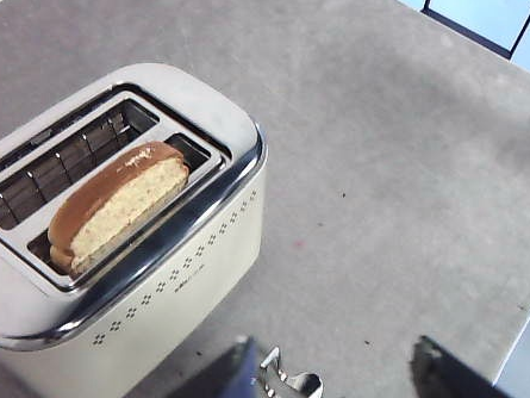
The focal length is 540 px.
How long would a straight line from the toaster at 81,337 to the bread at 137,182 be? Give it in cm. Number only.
10.7
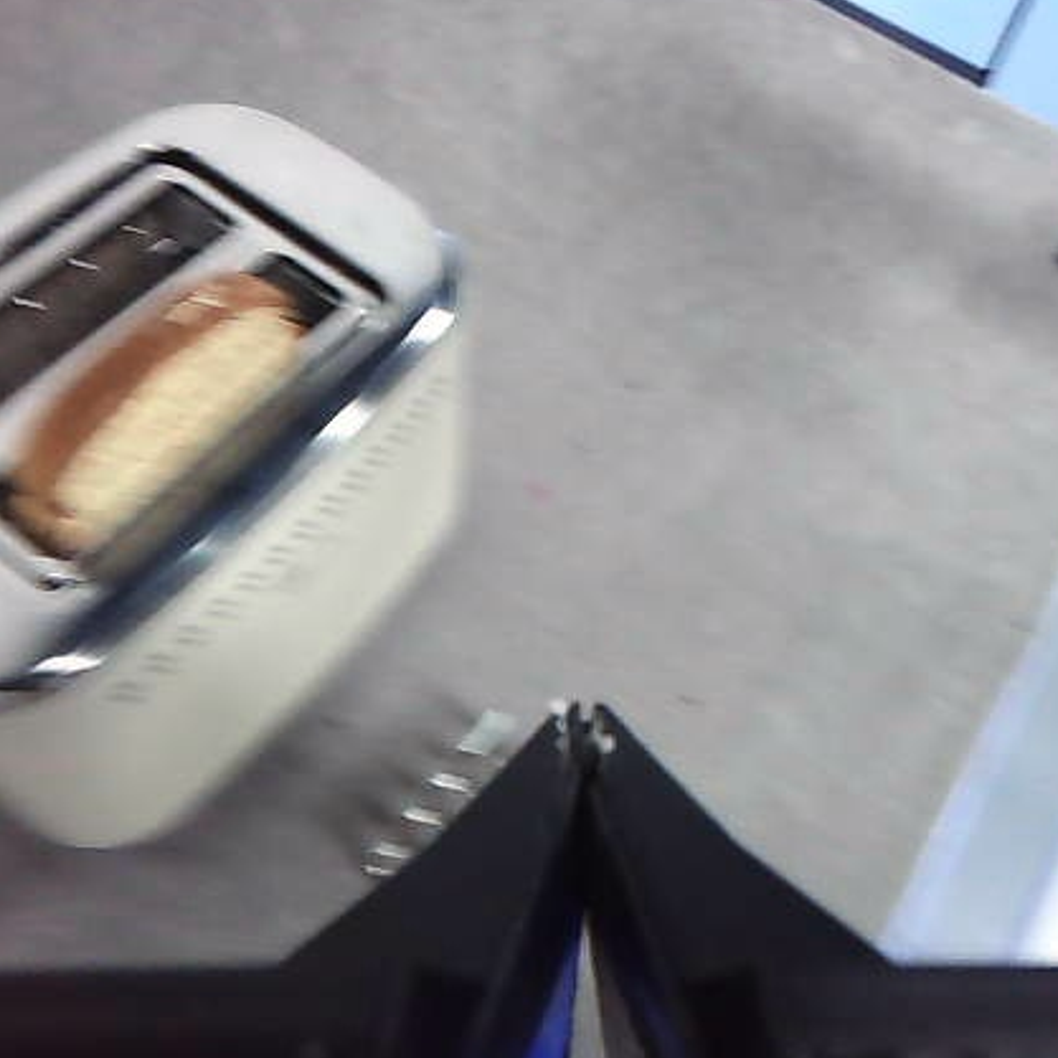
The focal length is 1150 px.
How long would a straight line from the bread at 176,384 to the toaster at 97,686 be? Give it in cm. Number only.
9.8
